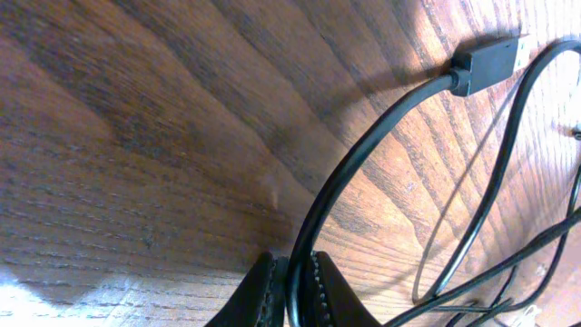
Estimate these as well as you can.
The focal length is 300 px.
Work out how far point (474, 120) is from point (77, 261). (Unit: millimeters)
145mm

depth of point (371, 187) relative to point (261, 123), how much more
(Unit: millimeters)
36mm

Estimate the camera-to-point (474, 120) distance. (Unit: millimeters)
126mm

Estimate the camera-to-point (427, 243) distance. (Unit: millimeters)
161mm

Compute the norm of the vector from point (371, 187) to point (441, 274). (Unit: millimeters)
136mm

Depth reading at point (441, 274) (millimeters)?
200mm

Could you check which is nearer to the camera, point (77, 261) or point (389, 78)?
point (77, 261)

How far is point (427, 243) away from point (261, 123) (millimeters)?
132mm

